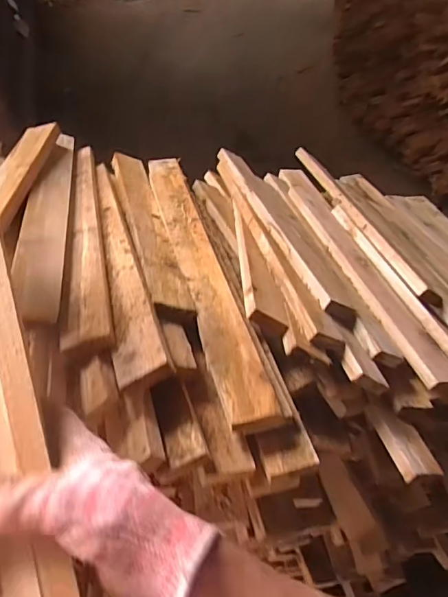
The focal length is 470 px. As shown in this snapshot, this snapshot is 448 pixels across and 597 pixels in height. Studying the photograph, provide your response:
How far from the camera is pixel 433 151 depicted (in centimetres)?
237.4

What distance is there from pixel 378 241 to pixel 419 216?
32.6cm

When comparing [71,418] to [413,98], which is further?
[413,98]

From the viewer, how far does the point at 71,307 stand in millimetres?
507

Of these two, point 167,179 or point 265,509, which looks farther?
point 167,179

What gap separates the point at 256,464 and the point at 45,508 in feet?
0.83

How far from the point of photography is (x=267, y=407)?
1.512 feet

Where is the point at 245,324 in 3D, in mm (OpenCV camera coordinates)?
(26, 31, 560)

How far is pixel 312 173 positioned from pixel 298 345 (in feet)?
1.86

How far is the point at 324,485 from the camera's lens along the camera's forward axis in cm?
73.3

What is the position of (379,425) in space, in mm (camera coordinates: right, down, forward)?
(199, 162, 603)

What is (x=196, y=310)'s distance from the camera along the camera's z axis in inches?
21.93

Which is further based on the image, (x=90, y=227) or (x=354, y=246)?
(x=354, y=246)

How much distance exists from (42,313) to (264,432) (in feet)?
0.84

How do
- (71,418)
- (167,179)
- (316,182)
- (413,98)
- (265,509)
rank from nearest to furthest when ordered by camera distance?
(71,418) < (265,509) < (167,179) < (316,182) < (413,98)

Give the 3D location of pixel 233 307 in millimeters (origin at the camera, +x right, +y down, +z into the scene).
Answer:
(12, 11, 566)

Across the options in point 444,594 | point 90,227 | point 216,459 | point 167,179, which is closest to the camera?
point 216,459

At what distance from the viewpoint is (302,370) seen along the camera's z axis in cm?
59.4

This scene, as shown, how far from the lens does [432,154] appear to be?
238.4cm

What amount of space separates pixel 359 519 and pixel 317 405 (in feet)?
0.70

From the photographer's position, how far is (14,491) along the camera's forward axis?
0.27 metres

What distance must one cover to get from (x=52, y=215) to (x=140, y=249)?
0.406 ft

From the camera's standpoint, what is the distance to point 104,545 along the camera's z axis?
10.25 inches
